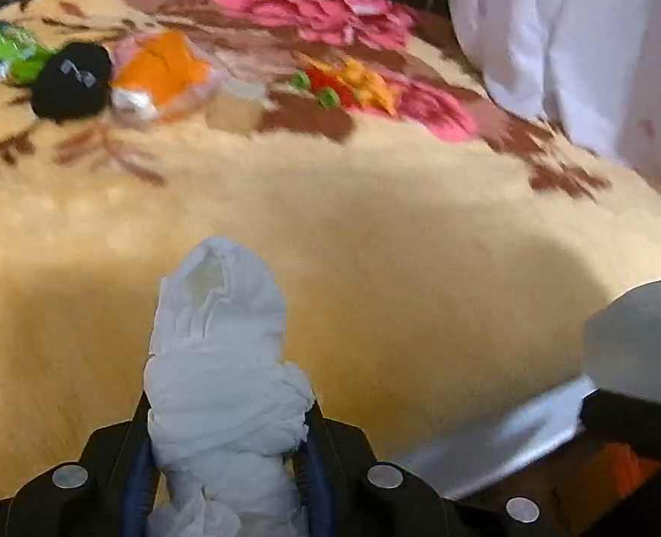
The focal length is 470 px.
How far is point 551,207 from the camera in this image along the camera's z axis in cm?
33.1

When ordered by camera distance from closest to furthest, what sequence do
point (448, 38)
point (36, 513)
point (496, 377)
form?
point (36, 513)
point (496, 377)
point (448, 38)

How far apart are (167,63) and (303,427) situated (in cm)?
31.9

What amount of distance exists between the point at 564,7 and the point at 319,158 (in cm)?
59.5

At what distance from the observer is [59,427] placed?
118 mm

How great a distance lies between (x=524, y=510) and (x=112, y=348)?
0.131 metres

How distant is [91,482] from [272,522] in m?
0.034

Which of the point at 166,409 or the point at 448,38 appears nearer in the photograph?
the point at 166,409

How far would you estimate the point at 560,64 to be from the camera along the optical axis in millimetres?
637

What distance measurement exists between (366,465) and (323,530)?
17 mm

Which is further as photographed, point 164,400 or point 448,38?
point 448,38

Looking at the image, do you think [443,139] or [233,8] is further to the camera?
[233,8]

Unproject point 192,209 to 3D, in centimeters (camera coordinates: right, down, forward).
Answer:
(-6.5, -2.9, 21.3)

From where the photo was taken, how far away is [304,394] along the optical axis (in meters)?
0.099

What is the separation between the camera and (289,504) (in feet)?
0.270

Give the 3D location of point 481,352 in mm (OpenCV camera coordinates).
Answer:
(69, 36, 199)

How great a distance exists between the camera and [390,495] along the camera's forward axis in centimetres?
7.3

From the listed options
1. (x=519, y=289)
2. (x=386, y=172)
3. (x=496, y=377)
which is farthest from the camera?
(x=386, y=172)

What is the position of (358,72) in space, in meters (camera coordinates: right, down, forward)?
(0.035, -0.197, 0.442)

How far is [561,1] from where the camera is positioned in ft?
1.984

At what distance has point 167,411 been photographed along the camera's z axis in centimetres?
8.6

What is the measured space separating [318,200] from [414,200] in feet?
0.222

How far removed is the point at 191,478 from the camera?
0.263ft
